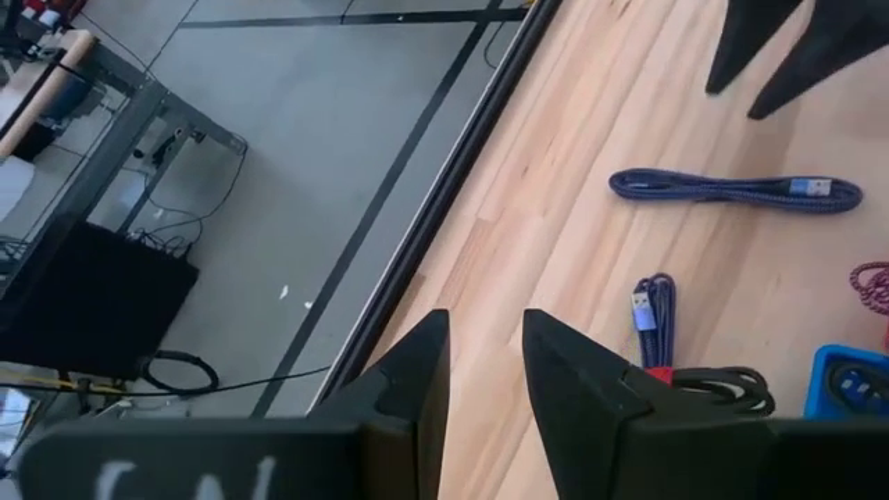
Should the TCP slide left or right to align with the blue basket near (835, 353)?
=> right
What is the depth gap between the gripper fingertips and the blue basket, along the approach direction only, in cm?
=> about 11.1 cm
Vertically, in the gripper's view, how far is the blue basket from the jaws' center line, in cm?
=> down: 7.6 cm
